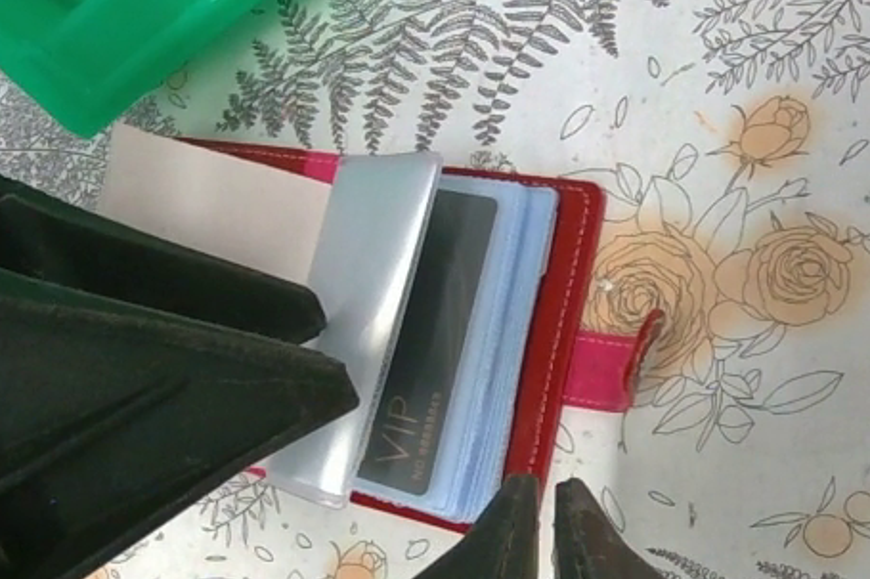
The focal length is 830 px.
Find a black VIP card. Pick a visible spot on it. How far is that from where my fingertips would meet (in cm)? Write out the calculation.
Where the fingertips would meet: pixel (544, 497), depth ≈ 14.9 cm
Black VIP card: pixel (408, 423), depth ≈ 23.3 cm
Ahead = object depth − fingertip depth = 23.3 − 14.9 = 8.4 cm
Right of the fingertips ≈ -3.9 cm
Down from the fingertips ≈ -1.0 cm
Total distance = √(ahead² + right² + down²) = √(8.4² + (-3.9)² + (-1.0)²) = 9.3 cm
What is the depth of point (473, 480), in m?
0.229
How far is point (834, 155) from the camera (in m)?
0.214
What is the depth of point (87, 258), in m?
0.191
